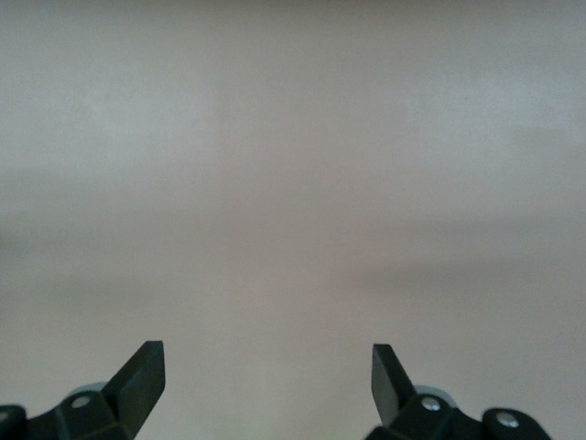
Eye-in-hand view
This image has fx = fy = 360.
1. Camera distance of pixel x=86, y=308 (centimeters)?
60.9
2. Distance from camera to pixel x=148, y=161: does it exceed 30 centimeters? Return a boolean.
true
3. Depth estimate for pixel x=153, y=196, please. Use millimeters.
574
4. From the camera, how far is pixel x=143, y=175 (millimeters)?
567
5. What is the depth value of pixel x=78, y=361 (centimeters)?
62.9
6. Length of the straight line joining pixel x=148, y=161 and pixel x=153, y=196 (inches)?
2.2
